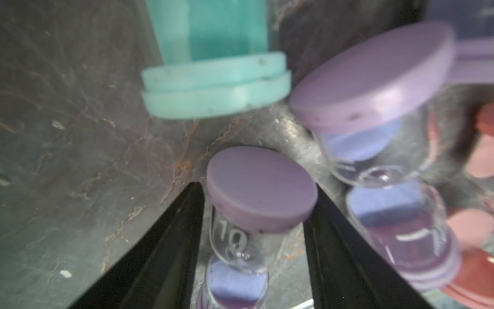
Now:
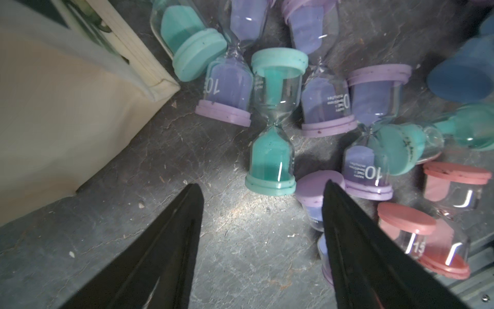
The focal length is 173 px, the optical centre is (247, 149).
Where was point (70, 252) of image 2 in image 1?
out of view
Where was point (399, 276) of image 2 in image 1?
on the gripper
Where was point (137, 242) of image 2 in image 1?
on the gripper
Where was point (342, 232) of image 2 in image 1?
on the gripper
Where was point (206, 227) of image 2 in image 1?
[136, 157]
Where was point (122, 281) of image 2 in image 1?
on the gripper
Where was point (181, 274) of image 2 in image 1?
on the gripper
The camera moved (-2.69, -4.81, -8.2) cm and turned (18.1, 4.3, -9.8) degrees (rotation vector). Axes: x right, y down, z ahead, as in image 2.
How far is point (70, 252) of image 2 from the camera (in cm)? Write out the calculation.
Same point in image 1: out of view, so can't triangulate
Depth by eye ≈ 14.3 cm
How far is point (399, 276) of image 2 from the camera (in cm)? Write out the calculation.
Same point in image 1: it moves with the camera, so can't triangulate
Depth by eye ≈ 5.0 cm
